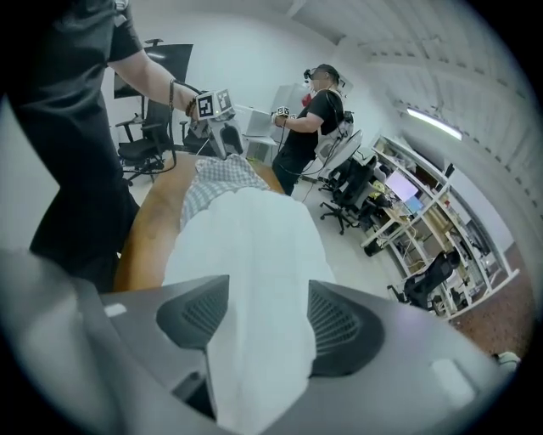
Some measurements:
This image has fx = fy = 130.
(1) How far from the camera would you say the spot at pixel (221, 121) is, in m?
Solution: 0.349 m
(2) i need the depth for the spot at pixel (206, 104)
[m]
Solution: 0.272 m
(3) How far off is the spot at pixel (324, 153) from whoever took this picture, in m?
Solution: 1.046 m
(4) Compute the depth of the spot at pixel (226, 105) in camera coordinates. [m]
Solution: 0.312 m
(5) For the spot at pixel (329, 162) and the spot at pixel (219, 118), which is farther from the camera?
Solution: The spot at pixel (329, 162)
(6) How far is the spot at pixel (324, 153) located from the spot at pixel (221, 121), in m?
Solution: 0.985 m
